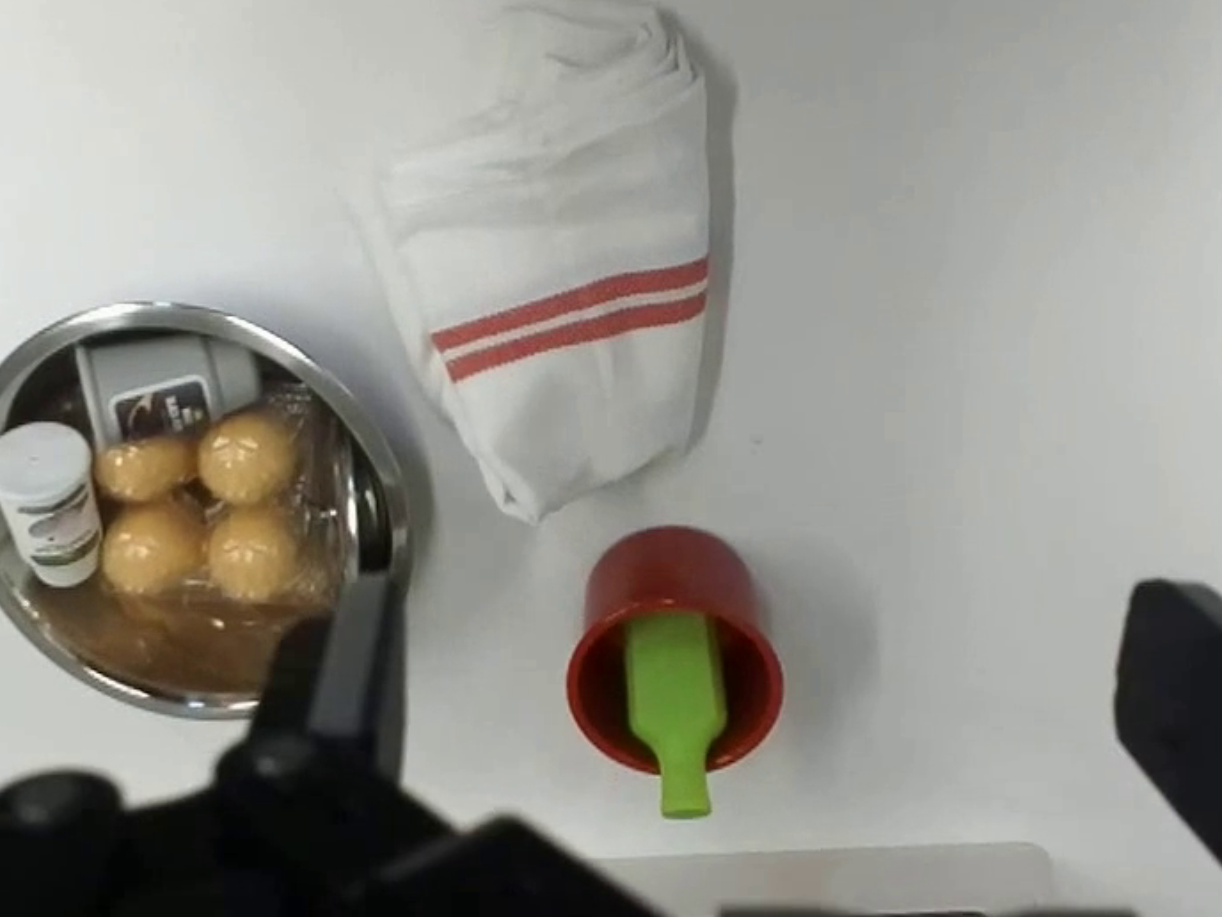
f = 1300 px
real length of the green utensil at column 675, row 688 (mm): 87
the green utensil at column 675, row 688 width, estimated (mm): 41
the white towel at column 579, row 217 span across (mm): 142
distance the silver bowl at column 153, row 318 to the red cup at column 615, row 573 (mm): 224
